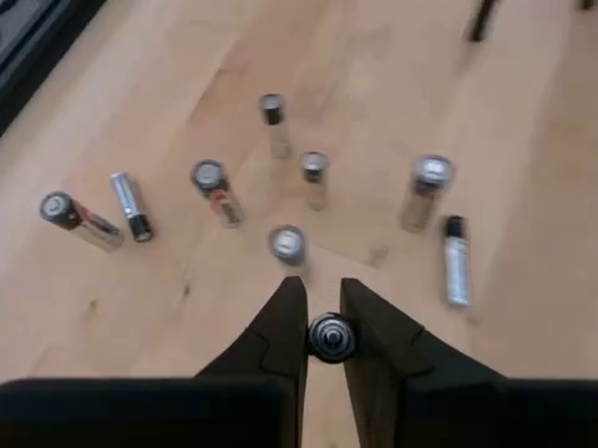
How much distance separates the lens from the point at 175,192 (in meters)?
0.23

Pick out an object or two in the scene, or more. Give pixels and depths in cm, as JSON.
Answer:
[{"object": "single battery", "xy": [328, 336], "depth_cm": 8.6}]

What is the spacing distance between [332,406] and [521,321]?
93 millimetres

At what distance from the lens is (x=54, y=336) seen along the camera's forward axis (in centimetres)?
20.1

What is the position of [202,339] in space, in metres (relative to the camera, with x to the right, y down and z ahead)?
(-0.047, 0.056, 0.193)

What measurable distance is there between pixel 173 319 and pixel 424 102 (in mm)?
178

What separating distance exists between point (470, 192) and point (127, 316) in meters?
0.18

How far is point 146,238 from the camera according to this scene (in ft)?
0.70

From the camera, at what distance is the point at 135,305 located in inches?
7.99

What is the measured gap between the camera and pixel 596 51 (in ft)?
0.75

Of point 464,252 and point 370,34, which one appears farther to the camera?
point 370,34

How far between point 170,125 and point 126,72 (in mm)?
56

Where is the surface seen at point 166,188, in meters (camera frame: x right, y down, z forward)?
(-0.075, -0.020, 0.226)

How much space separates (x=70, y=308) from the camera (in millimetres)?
206

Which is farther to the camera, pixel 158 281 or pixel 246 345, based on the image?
pixel 158 281

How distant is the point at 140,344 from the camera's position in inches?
7.69

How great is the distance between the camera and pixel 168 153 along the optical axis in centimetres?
23.5

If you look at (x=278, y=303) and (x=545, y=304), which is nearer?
(x=278, y=303)
